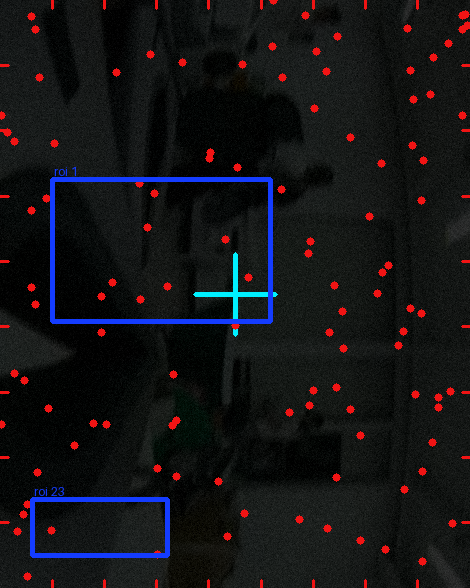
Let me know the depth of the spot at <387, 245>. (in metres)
3.53 metres

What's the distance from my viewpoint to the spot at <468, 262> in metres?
2.28 metres

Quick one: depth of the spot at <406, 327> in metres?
3.22 metres

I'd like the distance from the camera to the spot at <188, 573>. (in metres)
1.89 metres

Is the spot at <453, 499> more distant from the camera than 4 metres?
no

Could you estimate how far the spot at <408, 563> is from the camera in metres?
2.33 metres

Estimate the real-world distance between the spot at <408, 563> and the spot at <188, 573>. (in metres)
3.08 metres

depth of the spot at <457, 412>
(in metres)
2.19 metres

